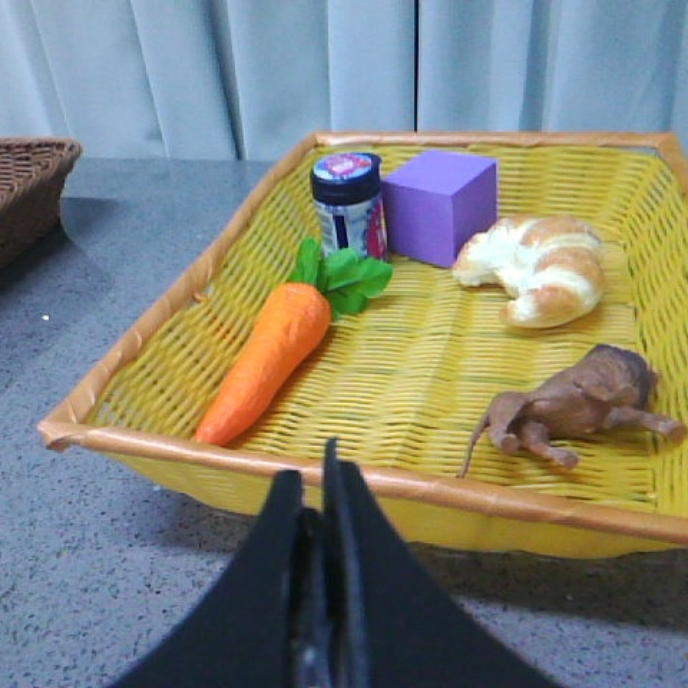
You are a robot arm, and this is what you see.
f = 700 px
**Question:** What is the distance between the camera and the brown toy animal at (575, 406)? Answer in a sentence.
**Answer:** The range from the camera to the brown toy animal at (575, 406) is 33.7 cm.

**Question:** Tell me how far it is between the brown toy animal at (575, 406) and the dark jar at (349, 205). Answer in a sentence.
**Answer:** The estimated distance from the dark jar at (349, 205) to the brown toy animal at (575, 406) is 20.4 cm.

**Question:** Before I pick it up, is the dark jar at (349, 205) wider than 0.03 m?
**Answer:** yes

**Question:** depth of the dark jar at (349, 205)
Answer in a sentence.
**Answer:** From the viewpoint of this photo, the dark jar at (349, 205) is 47.1 cm away.

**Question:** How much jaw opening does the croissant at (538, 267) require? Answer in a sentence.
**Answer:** For the croissant at (538, 267), the width is 9.6 cm.

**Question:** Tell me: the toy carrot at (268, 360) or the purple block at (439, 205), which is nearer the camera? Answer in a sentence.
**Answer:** Comparing the toy carrot at (268, 360) with the purple block at (439, 205), the nearer to the camera is the toy carrot.

